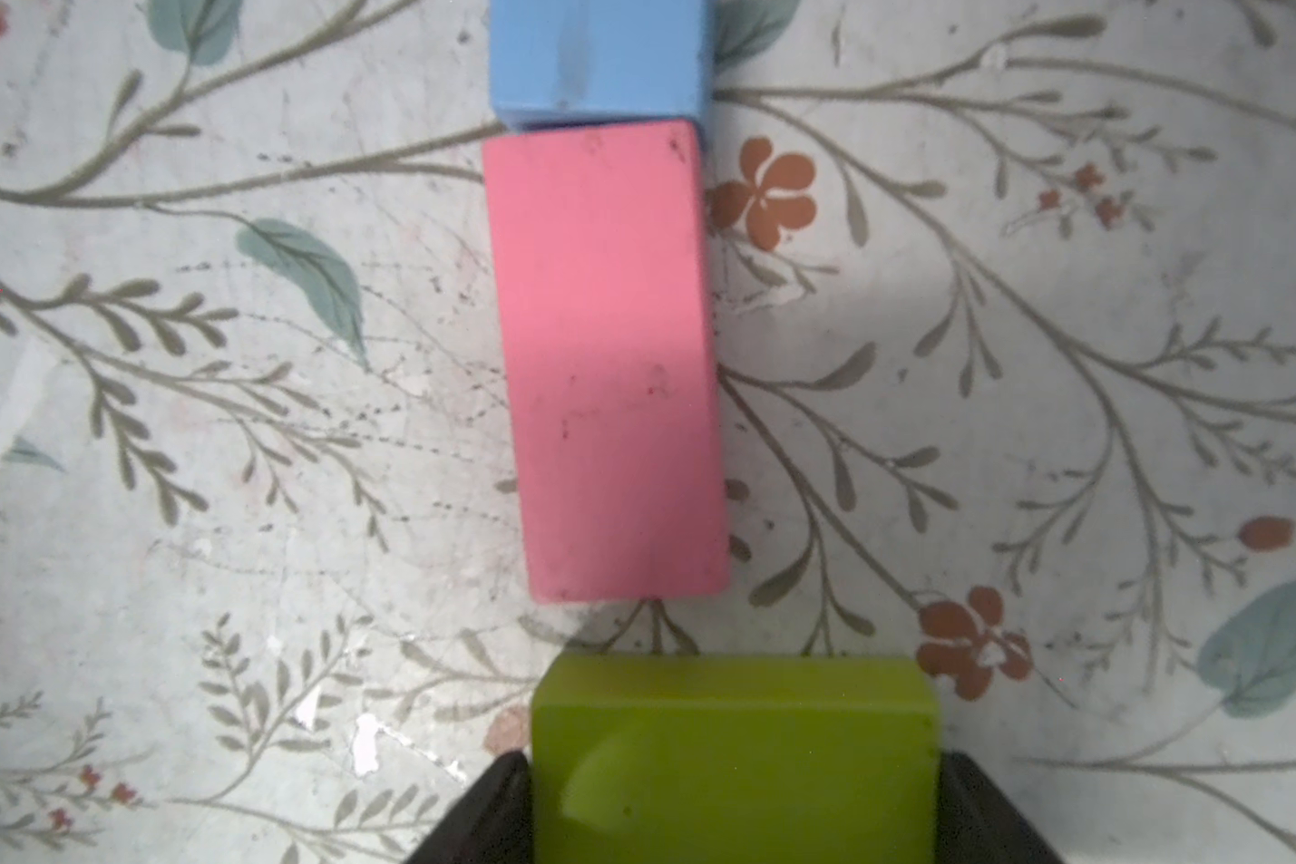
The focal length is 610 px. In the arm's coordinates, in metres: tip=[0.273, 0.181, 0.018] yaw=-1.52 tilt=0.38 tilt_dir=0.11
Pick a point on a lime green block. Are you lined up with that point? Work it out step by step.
Lime green block: pixel (735, 771)
Going straight down, the gripper lands at: (743, 786)
Error right in the image ~ -0.001 m
Error up in the image ~ 0.006 m
Image right, in the arm's axes = (cos(yaw), sin(yaw)) = (cos(-1.52), sin(-1.52)) = (0.051, -0.999)
Image up, in the arm's axes = (-sin(yaw), cos(yaw)) = (0.999, 0.051)
Move = error right * image right + error up * image up = -0.001 * (0.051, -0.999) + 0.006 * (0.999, 0.051) = (0.006, 0.001) m
New position = tip + move = (0.273, 0.181) + (0.006, 0.001) = (0.279, 0.182) m
Length of the move = sqrt(0.006**2 + 0.001**2) = 0.006 m
Lined up (within 0.02 m)? 0.006 < 0.02, so yes
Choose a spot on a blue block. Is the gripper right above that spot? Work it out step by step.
Blue block: pixel (597, 7)
Going straight down, the gripper lands at: (743, 786)
Error right in the image ~ -0.019 m
Error up in the image ~ 0.103 m
Image right, in the arm's axes = (cos(yaw), sin(yaw)) = (cos(-1.52), sin(-1.52)) = (0.051, -0.999)
Image up, in the arm's axes = (-sin(yaw), cos(yaw)) = (0.999, 0.051)
Move = error right * image right + error up * image up = -0.019 * (0.051, -0.999) + 0.103 * (0.999, 0.051) = (0.102, 0.024) m
New position = tip + move = (0.273, 0.181) + (0.102, 0.024) = (0.375, 0.205) m
Length of the move = sqrt(0.102**2 + 0.024**2) = 0.105 m
Lined up (within 0.02 m)? 0.105 >= 0.02, so no
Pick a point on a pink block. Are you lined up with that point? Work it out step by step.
Pink block: pixel (613, 356)
Going straight down, the gripper lands at: (743, 786)
Error right in the image ~ -0.018 m
Error up in the image ~ 0.062 m
Image right, in the arm's axes = (cos(yaw), sin(yaw)) = (cos(-1.52), sin(-1.52)) = (0.051, -0.999)
Image up, in the arm's axes = (-sin(yaw), cos(yaw)) = (0.999, 0.051)
Move = error right * image right + error up * image up = -0.018 * (0.051, -0.999) + 0.062 * (0.999, 0.051) = (0.061, 0.021) m
New position = tip + move = (0.273, 0.181) + (0.061, 0.021) = (0.334, 0.202) m
Length of the move = sqrt(0.061**2 + 0.021**2) = 0.065 m
Lined up (within 0.02 m)? 0.065 >= 0.02, so no
